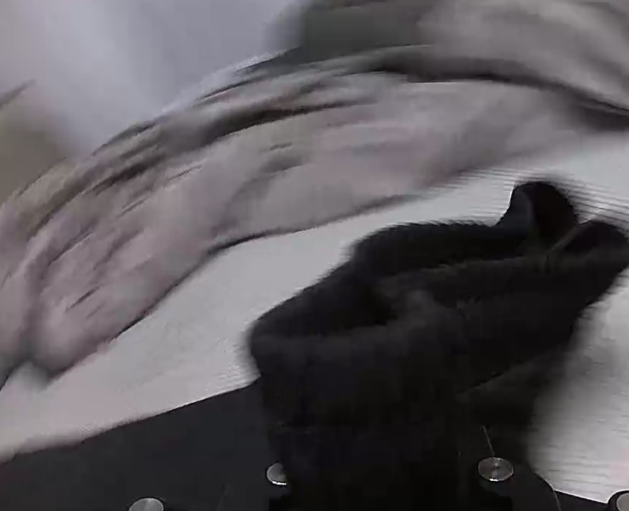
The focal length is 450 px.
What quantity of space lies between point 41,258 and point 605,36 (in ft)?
3.930

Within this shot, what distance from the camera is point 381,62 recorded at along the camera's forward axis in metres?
0.730

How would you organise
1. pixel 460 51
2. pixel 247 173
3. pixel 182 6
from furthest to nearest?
pixel 182 6
pixel 247 173
pixel 460 51

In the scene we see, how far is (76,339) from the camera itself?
31.30 inches

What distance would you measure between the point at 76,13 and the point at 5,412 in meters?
1.940

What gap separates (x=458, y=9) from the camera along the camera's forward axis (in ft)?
2.047

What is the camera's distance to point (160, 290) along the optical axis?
0.826 m

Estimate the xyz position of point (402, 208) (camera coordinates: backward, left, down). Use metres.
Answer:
(-0.601, -0.117, -0.063)

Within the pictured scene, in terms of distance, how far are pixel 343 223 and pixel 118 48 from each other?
196.7 centimetres

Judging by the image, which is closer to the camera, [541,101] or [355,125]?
[541,101]

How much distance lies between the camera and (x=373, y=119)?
0.697 meters

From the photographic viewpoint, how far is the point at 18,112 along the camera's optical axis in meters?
2.126

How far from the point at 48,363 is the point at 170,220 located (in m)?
0.393

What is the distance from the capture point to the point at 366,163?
0.684 m

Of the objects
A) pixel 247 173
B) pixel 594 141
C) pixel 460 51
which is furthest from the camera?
pixel 247 173

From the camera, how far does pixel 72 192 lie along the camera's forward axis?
41.50 inches

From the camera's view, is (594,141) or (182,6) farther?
(182,6)

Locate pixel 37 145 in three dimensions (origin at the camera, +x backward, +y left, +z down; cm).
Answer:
(-218.6, 159.2, -61.9)

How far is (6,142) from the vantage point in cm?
199.4

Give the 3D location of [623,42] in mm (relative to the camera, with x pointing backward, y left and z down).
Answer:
(-436, -383, -281)

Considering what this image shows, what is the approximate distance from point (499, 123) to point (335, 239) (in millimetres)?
284

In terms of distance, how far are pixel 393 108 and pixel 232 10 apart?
157.9 centimetres

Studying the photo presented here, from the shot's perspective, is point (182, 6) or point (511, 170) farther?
point (182, 6)
